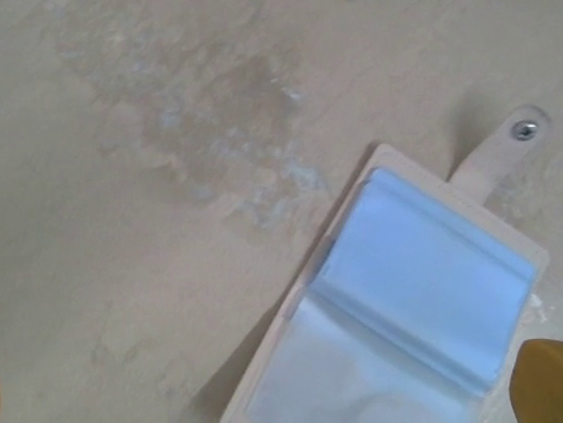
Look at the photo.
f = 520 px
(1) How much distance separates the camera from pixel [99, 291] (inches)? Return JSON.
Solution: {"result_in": 9.0}
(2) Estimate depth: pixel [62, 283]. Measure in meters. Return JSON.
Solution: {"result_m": 0.225}
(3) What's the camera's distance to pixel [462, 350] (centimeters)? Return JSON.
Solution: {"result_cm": 25.4}
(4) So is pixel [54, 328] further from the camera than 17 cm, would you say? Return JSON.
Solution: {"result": true}
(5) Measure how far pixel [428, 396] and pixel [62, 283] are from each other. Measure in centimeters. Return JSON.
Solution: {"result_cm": 17.4}
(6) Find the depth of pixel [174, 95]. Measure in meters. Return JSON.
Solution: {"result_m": 0.252}
